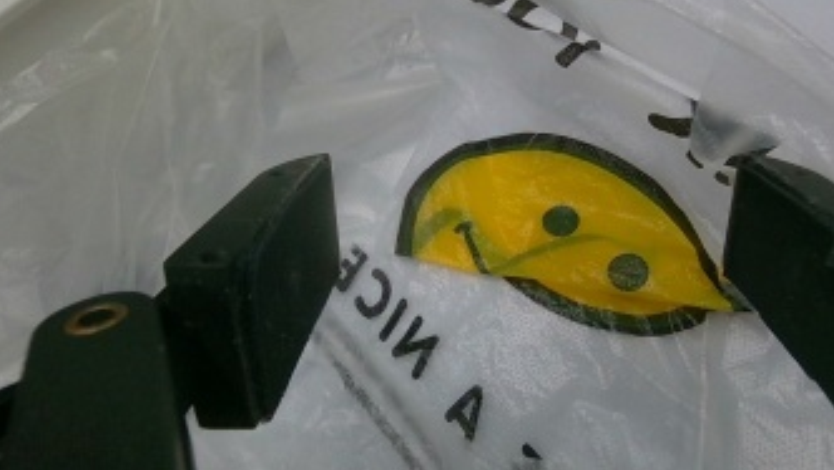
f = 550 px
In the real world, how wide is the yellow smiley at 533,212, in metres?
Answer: about 0.053 metres
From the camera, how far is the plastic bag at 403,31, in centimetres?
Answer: about 20.4 centimetres
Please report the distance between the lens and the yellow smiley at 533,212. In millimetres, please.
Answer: about 180 millimetres
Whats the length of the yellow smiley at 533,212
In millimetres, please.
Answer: about 100 millimetres
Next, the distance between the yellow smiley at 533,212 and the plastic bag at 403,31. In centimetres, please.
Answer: about 8.5 centimetres
